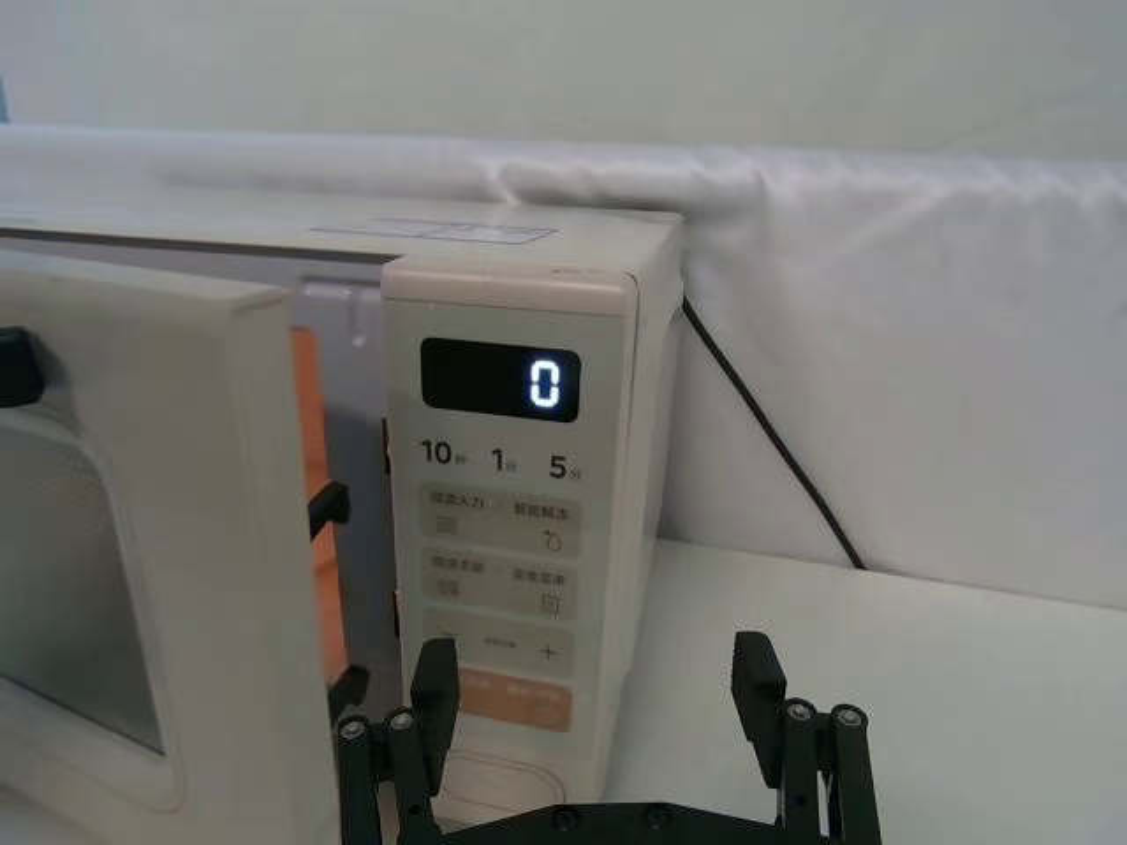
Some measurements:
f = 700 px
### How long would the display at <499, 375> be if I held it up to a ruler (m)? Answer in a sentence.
The real-world length of the display at <499, 375> comes to approximately 0.052 metres.

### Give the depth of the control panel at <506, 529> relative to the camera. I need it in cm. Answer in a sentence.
The control panel at <506, 529> is at a depth of 23.9 centimetres.

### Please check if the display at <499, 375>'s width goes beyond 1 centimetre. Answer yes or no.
yes

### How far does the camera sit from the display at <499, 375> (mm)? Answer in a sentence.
The display at <499, 375> is at a depth of 219 millimetres.

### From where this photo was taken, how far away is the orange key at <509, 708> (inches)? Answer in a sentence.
The range from the camera to the orange key at <509, 708> is 10.5 inches.

